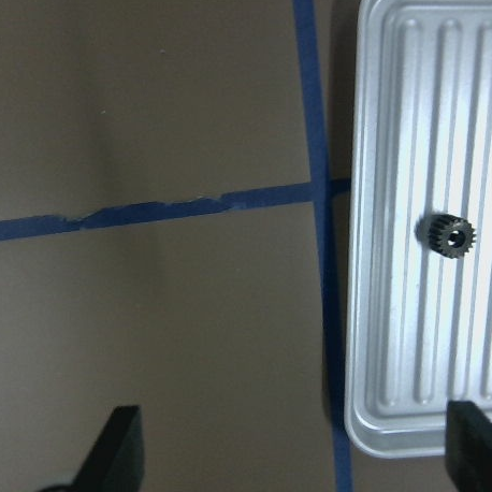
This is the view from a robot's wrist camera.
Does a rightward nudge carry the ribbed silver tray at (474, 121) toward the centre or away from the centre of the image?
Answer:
away from the centre
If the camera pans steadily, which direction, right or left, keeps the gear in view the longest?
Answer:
right
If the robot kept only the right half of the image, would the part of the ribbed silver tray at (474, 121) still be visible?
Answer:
yes
